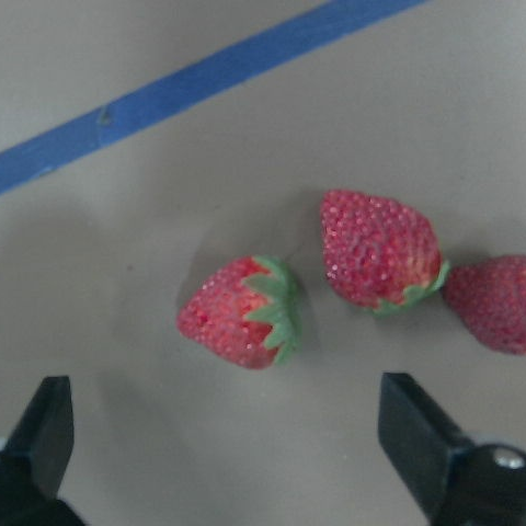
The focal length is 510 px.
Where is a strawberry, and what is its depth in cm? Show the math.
Location: (241, 315)
Edge pixels: (221, 357), (278, 261)
Size in pixels = √((278 − 221)² + (357 − 261)²) = 112 px
Actual size ≈ 3.1 cm
Distance from the camera = focal length × actual size / size in pixels = 510 × 3.1 / 112 = 14.1 cm
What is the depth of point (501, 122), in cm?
15.6
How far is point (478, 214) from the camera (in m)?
0.17
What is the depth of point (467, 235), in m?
0.17
